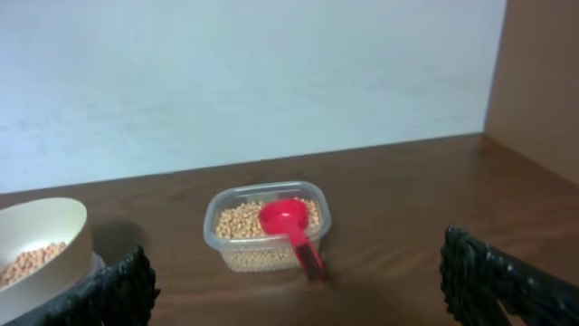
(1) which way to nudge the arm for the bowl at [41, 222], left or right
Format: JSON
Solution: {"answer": "left"}
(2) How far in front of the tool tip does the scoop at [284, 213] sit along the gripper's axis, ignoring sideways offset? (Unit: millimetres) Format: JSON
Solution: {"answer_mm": 268}
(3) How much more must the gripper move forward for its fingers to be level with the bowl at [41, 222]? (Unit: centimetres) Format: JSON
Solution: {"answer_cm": 24.7}
